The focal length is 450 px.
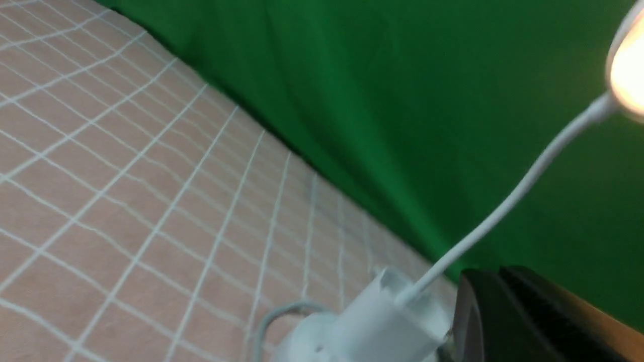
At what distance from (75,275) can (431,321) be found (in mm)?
262

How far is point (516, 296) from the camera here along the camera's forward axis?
10.0 centimetres

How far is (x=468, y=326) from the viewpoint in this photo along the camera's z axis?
0.351 feet

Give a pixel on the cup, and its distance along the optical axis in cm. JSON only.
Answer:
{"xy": [387, 317], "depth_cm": 33.8}

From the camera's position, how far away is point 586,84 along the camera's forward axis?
0.573m

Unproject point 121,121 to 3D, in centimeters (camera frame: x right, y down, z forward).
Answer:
(-19.8, -6.3, 44.7)

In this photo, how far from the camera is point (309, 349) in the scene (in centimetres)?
32.5

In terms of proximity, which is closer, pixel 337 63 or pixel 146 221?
pixel 146 221

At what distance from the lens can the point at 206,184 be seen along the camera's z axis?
1.521ft

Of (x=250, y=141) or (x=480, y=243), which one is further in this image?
(x=480, y=243)

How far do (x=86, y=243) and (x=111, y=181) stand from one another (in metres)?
0.080

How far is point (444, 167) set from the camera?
0.659 m

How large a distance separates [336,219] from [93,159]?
32.5 centimetres

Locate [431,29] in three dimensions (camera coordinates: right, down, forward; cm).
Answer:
(14.0, -20.4, 59.0)

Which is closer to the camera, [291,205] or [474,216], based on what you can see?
[291,205]

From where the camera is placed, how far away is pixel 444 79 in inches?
24.06

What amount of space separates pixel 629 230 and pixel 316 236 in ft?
1.433

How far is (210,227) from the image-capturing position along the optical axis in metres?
0.411
